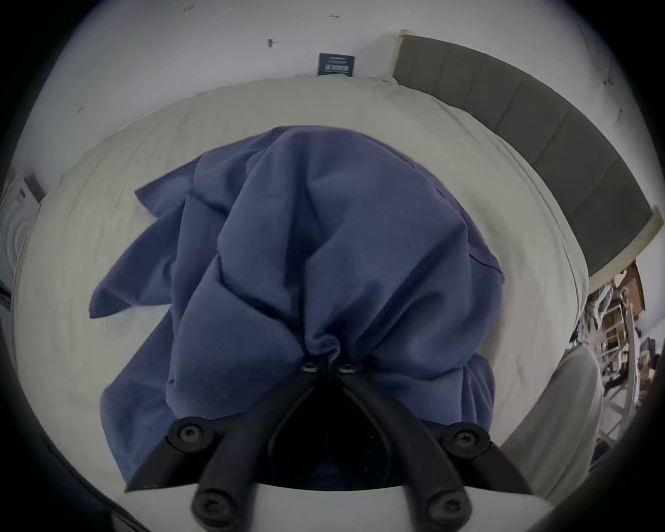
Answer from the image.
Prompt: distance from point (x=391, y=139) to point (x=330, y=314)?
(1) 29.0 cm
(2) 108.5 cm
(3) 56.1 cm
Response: 1

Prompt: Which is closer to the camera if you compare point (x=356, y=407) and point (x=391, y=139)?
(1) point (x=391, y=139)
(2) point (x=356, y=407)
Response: 2

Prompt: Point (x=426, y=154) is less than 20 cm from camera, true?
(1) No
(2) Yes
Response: 1

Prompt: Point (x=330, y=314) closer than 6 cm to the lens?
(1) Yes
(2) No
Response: 2

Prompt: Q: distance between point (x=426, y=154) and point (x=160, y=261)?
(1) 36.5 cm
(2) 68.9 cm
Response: 1

